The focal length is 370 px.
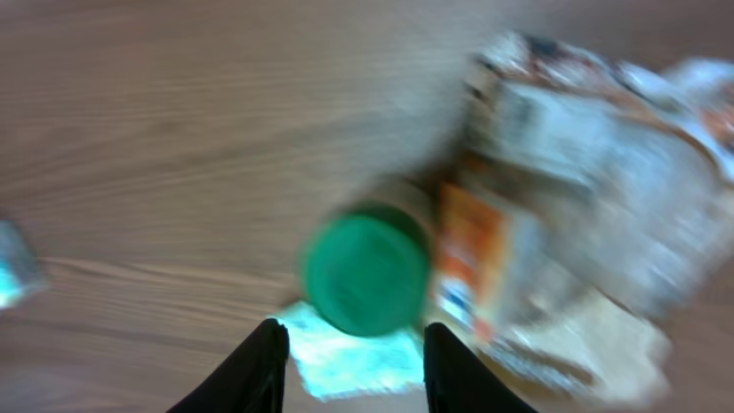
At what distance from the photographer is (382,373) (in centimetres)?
25.8

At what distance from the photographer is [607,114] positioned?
180mm

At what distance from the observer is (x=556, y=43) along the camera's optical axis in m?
0.20

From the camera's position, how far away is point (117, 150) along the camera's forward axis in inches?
11.96

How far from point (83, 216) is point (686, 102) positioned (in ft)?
1.44

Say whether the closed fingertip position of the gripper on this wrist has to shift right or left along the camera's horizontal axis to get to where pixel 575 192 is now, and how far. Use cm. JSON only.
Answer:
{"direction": "right", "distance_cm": 10.9}

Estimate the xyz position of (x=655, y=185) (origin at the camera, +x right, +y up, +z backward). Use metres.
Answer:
(0.140, 0.009, -0.177)

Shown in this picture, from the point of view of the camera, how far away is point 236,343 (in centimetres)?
32.7

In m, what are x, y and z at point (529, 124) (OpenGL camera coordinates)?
(0.087, 0.042, -0.196)

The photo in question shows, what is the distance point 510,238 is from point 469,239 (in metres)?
0.02

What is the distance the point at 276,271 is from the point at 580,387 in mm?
220

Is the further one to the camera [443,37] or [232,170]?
[232,170]

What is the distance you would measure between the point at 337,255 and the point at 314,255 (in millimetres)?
12

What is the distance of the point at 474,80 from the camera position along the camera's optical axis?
22.1cm

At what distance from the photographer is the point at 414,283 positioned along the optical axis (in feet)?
0.57

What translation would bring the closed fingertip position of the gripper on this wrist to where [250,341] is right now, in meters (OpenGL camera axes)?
(-0.024, 0.006, 0.015)

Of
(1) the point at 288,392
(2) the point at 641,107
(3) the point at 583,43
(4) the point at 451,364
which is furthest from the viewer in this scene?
(1) the point at 288,392

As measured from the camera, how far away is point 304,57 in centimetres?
24.3

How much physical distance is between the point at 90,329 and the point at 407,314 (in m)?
0.36

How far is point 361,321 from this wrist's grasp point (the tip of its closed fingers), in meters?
0.10

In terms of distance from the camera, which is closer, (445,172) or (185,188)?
(445,172)

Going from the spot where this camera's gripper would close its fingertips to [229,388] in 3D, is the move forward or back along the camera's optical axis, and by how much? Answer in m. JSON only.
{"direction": "back", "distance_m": 0.034}

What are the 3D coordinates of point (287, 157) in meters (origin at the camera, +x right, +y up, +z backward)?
(-0.055, 0.034, -0.266)

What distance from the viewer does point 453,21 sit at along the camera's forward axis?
215 millimetres

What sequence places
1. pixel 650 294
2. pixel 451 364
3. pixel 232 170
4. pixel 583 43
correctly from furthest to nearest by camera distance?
pixel 232 170 > pixel 650 294 > pixel 583 43 > pixel 451 364

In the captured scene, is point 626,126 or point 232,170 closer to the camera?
point 626,126

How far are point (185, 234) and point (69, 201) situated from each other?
0.12 m
